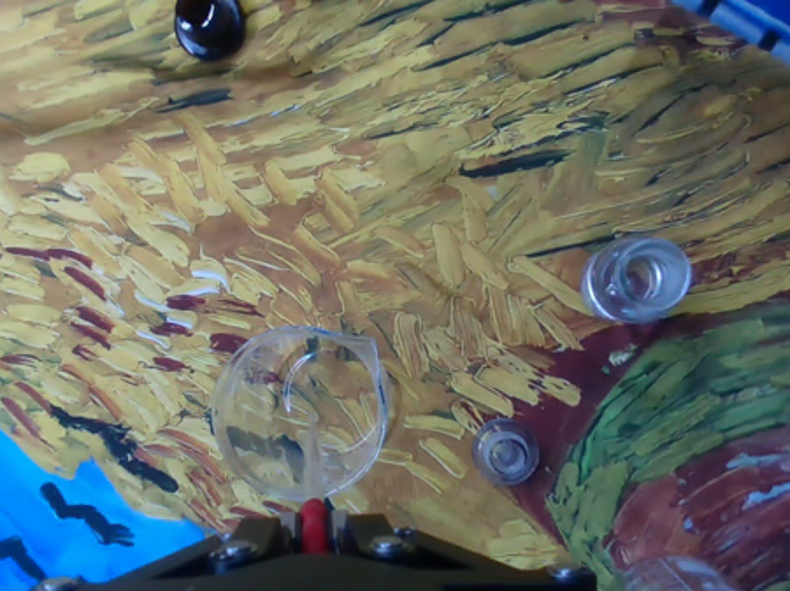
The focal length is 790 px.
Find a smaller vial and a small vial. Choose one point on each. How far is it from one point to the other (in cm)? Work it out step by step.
Smaller vial: at (506, 453), depth: about 46.6 cm
Small vial: at (639, 272), depth: about 39.8 cm
Gap in the image plane: about 11.5 cm
Depth gap = 46.6 - 39.8 = 6.8 cm
Distance = sqrt(gap in the image plane^2 + depth gap^2) = sqrt(11.5^2 + 6.8^2) = 13.4 cm
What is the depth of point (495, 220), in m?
0.476
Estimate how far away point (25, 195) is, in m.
0.518
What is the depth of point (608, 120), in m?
0.468
